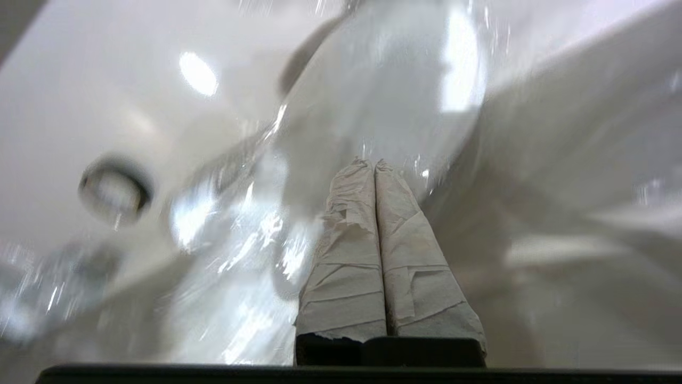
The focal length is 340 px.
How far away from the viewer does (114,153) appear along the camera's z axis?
33.3cm

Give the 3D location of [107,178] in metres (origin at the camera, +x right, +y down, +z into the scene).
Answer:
(-0.238, -0.015, 0.343)

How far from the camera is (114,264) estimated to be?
442 mm

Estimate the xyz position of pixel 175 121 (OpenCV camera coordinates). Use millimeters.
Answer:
(-150, -64, 304)

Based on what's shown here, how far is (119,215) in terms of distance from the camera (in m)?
0.39

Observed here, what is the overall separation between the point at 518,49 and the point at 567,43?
0.104 ft

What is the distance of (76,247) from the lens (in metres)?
0.43

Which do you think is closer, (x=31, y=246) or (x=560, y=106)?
(x=560, y=106)

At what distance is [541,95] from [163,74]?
0.30 m

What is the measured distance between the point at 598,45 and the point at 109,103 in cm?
38.6

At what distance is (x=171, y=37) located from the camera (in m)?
0.26

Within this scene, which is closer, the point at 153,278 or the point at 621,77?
the point at 621,77

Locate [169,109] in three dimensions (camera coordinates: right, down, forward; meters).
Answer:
(-0.152, -0.073, 0.297)

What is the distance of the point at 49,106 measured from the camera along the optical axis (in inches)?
12.16

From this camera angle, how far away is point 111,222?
0.39 meters

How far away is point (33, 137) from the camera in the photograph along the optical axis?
33.3cm

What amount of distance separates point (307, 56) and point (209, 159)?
0.455ft

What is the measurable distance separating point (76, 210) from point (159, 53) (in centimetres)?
23.8

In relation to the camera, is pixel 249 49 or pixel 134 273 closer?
pixel 249 49

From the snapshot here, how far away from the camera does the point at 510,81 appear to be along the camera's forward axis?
25.6cm
